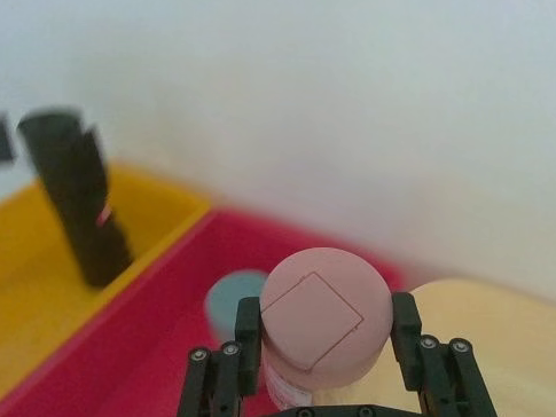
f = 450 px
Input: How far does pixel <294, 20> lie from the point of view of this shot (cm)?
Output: Approx. 31.9 cm.
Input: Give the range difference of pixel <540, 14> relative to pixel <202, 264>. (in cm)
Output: Approx. -12.0 cm.
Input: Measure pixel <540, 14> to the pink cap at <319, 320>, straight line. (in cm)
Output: Approx. 19.8 cm.
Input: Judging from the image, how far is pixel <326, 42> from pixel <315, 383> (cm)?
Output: Approx. 23.7 cm.
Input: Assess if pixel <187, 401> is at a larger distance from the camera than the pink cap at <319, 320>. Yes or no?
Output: No.
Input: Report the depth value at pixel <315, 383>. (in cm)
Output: Approx. 16.2 cm.
